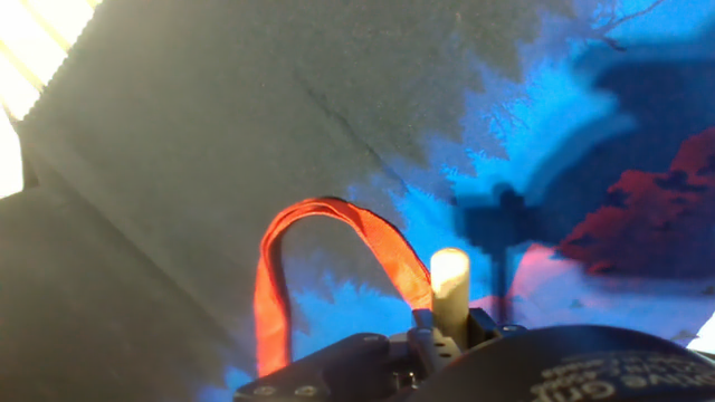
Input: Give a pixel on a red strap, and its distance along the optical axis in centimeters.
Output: x=381, y=242, 36.7 centimeters
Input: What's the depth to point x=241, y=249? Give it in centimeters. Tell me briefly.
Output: About 41.0 centimeters.
